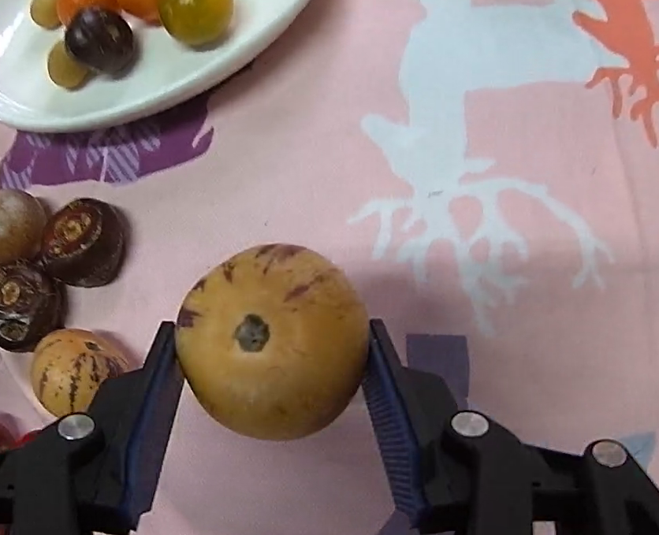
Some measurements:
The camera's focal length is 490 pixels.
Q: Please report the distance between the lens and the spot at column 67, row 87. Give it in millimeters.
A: That's 241 mm.
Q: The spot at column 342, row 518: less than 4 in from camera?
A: no
